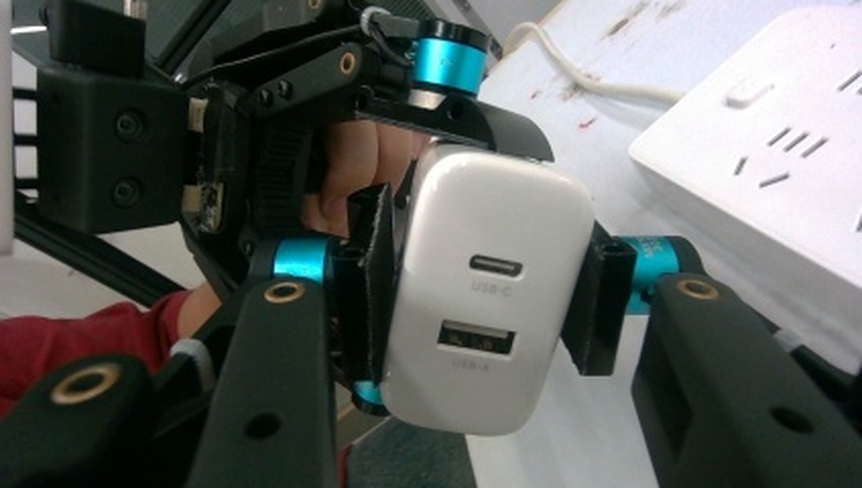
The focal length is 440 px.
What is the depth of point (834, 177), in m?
0.12
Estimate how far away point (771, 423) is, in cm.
4.9
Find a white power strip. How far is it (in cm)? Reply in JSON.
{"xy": [749, 151], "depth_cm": 15.1}
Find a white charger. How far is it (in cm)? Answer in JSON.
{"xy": [501, 212], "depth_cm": 8.4}
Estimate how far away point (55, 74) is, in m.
0.11
